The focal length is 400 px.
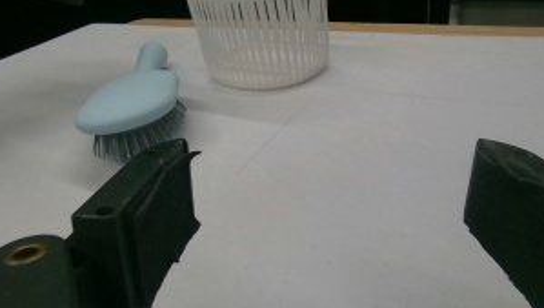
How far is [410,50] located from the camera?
397 millimetres

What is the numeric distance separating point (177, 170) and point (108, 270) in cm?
2.6

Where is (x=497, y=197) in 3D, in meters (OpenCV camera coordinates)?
(0.050, 0.010, 0.084)

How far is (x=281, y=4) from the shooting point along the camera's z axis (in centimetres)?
31.4

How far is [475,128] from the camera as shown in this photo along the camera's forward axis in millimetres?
260

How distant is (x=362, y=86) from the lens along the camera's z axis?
340 millimetres

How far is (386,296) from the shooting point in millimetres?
168

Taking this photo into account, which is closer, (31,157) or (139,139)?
(139,139)

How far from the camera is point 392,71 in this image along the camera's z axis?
1.174 feet

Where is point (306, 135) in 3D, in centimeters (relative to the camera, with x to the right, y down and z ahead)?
(2.6, -1.3, 28.8)

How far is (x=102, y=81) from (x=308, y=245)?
348 mm

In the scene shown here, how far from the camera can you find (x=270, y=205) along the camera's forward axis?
0.756ft

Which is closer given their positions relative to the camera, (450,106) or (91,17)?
(450,106)

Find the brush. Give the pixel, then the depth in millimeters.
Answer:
(131, 102), 276 millimeters

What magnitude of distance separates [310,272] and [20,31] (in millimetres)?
1349

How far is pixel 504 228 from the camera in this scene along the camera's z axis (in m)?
0.08

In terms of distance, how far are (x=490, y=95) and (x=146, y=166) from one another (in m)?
0.29

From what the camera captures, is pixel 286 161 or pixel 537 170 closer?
pixel 537 170
